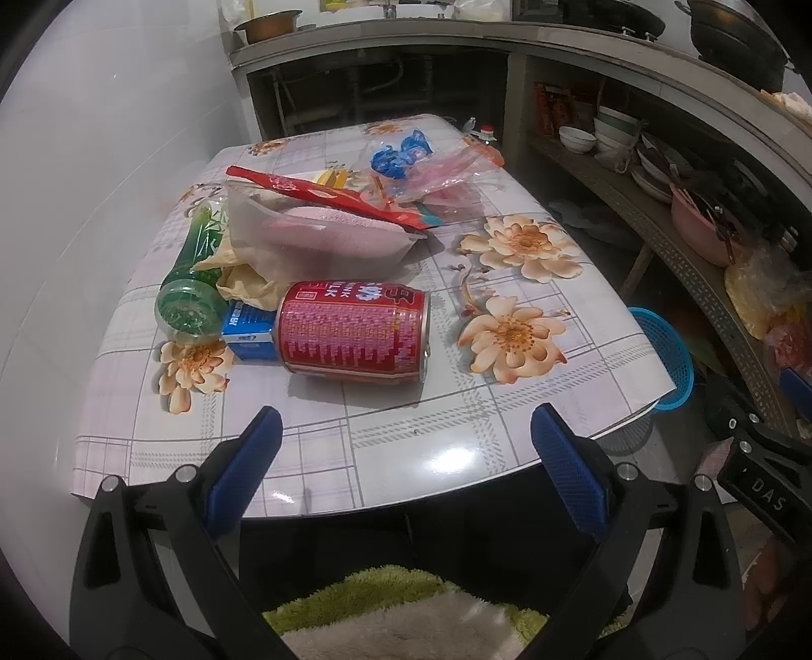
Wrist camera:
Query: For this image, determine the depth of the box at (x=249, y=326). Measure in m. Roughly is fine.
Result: 0.21
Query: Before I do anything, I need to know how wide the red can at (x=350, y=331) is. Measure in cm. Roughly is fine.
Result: 6
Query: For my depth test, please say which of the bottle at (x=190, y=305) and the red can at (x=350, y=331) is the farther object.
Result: bottle
